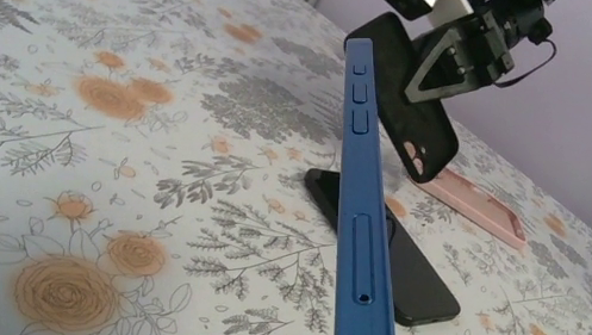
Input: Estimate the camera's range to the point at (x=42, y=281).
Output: 21.9 cm
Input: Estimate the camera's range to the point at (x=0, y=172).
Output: 25.8 cm
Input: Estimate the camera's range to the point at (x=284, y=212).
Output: 35.4 cm
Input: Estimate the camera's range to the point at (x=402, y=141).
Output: 46.7 cm
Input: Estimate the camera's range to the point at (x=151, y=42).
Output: 46.9 cm
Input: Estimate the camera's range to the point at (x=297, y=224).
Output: 35.1 cm
